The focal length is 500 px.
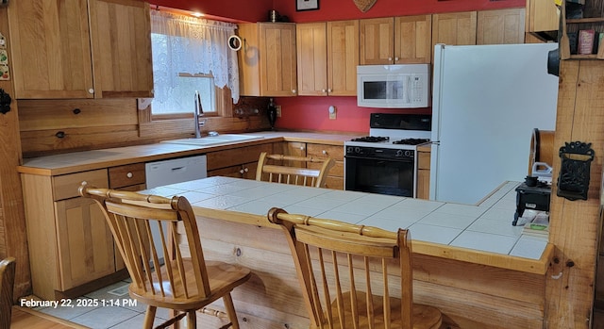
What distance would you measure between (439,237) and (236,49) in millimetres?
3830

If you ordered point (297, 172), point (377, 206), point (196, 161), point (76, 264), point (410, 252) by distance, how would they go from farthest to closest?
point (196, 161) → point (76, 264) → point (297, 172) → point (377, 206) → point (410, 252)

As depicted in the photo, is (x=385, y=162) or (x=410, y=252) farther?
(x=385, y=162)

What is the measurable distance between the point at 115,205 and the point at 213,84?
3.37 meters

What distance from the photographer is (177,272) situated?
2.03 metres

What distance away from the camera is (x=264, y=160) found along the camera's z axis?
2797mm

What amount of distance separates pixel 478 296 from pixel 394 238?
20.0 inches

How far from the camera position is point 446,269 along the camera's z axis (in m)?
1.60

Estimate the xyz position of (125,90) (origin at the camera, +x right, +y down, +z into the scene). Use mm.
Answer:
(-1296, -546, 3680)

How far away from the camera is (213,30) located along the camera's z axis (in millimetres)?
4770

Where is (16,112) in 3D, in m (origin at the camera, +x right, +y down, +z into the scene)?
(-1.76, -0.32, 3.10)

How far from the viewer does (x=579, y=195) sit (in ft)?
4.55

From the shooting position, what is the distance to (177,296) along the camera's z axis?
180 cm

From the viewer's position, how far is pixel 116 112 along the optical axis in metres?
4.00

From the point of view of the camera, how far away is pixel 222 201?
6.82ft

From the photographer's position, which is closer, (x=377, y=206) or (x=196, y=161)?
(x=377, y=206)

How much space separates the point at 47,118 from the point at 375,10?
9.85ft

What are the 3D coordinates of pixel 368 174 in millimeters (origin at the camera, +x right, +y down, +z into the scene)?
(569, 89, 4297)

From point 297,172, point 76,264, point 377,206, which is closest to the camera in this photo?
point 377,206

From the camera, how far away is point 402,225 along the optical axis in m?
1.68

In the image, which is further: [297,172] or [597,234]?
[297,172]

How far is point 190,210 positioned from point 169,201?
0.24 feet

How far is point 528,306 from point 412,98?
9.82 feet
